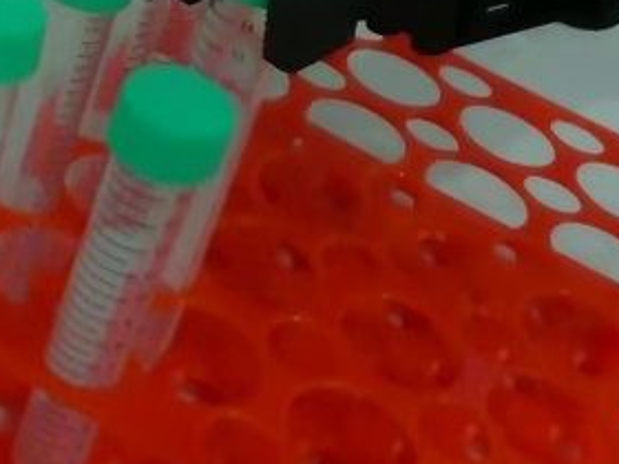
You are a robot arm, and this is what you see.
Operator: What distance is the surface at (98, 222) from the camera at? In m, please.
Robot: Roughly 0.24 metres
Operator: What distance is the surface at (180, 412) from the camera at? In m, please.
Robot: Roughly 0.26 metres
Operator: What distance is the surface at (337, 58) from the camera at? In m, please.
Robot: Roughly 0.39 metres
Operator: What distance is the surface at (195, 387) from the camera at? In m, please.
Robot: Roughly 0.28 metres
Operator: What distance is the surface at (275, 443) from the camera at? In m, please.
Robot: Roughly 0.26 metres
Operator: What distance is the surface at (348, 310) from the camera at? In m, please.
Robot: Roughly 0.31 metres
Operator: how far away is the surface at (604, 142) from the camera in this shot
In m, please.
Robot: Roughly 0.42 metres
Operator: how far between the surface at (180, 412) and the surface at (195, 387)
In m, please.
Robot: Roughly 0.02 metres
